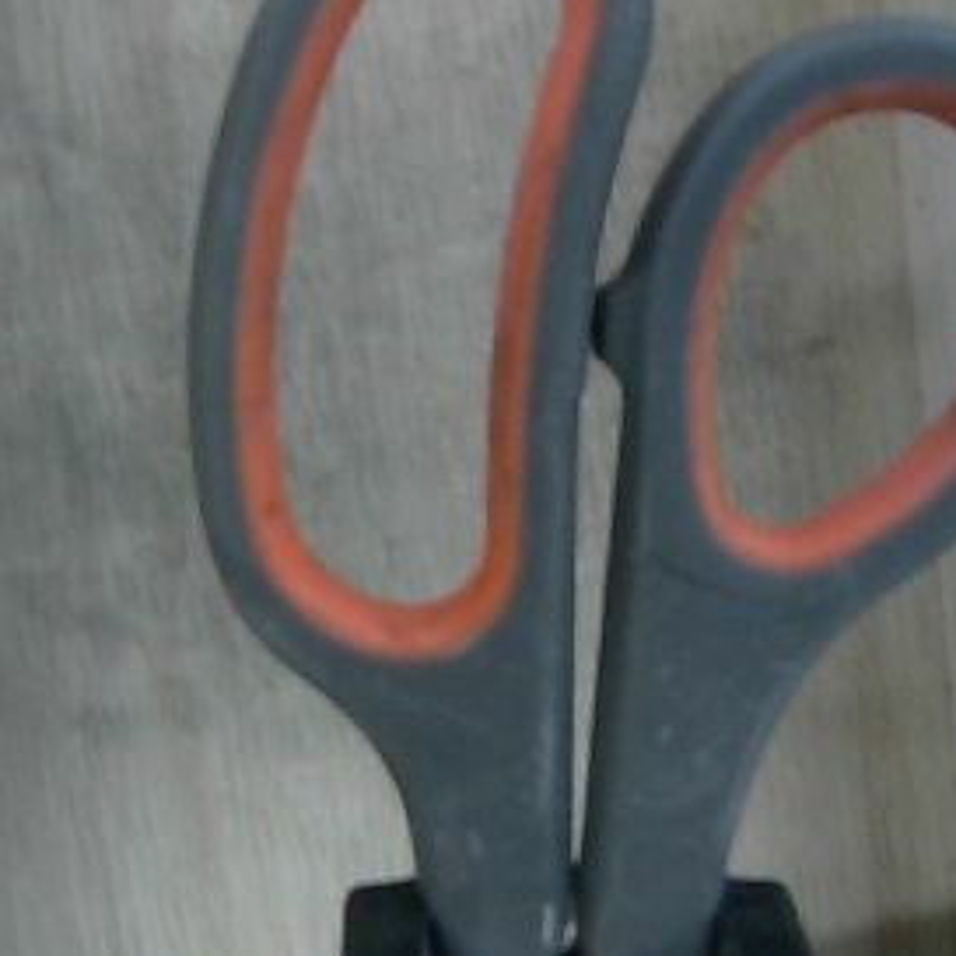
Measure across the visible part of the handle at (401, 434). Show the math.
Real size ≈ 3.4 cm
Opposite edges: (195, 415), (575, 450)
Apparent size = √((575 - 195)² + (450 - 415)²) = 382 px
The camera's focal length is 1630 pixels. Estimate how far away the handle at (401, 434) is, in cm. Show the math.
Distance from the camera = focal length · real size / apparent size = 1630 · 3.4 / 382 = 14.5 cm
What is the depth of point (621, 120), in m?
0.141
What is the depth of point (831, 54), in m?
0.140
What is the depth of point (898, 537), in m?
0.140
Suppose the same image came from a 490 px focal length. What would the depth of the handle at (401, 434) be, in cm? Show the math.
Distance from the camera = focal length · real size / apparent size = 490 · 3.4 / 382 = 4.4 cm
